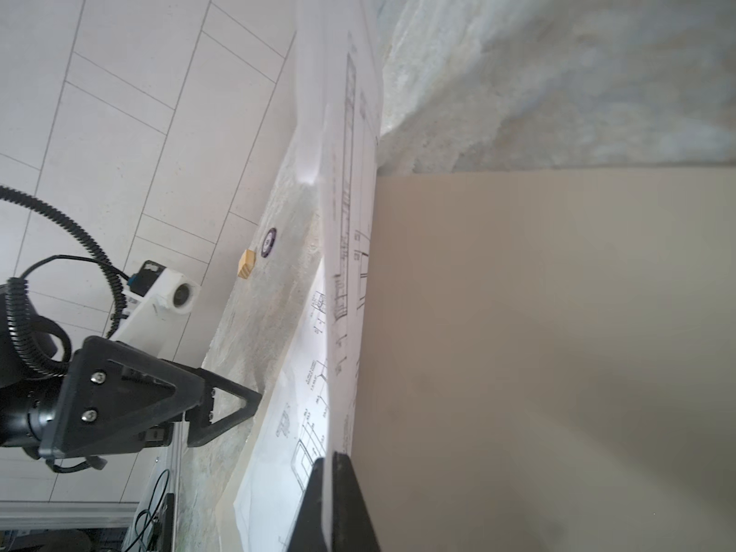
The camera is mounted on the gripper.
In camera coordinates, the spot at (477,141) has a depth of 167 millimetres.
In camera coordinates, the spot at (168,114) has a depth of 476 millimetres.
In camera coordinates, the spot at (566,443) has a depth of 93 millimetres.
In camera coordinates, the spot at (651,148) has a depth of 106 millimetres.
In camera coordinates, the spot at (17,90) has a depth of 387 millimetres.
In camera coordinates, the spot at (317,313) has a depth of 240 millimetres.
